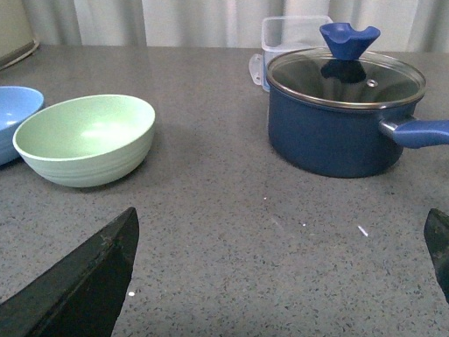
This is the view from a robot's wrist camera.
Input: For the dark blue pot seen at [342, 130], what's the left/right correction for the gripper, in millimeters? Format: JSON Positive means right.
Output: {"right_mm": 83}
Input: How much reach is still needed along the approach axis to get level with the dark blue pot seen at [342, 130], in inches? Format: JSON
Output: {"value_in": 8.5}
